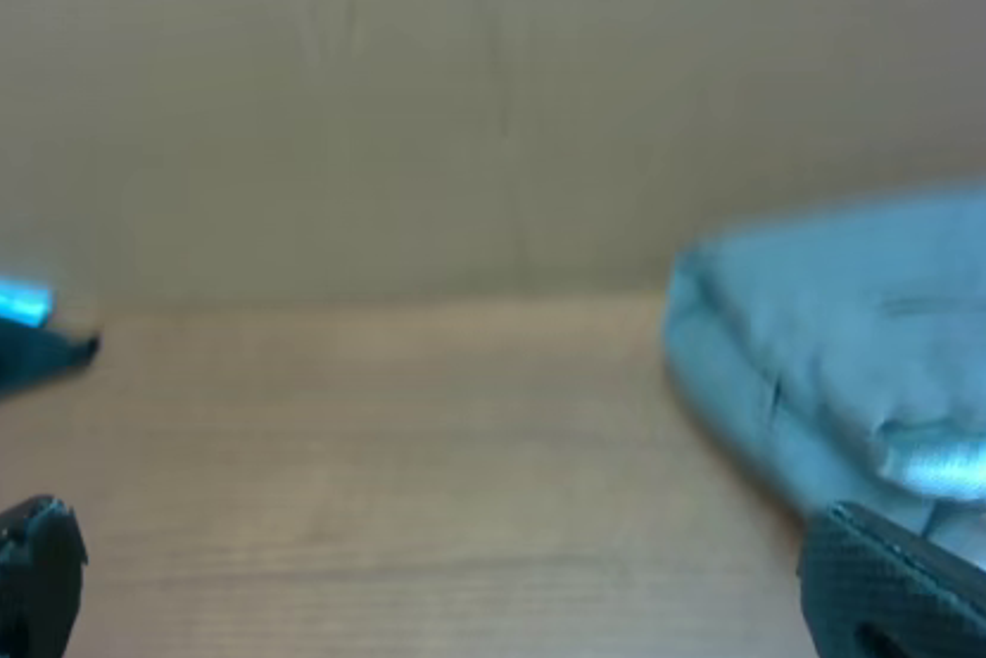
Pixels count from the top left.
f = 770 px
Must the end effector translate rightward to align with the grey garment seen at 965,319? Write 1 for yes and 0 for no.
1
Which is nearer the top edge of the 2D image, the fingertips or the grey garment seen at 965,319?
the grey garment seen at 965,319
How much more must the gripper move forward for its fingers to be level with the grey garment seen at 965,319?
approx. 11.8 inches
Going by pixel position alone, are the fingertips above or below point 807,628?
above
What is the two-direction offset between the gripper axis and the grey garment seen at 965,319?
right: 11.3 inches and down: 5.3 inches
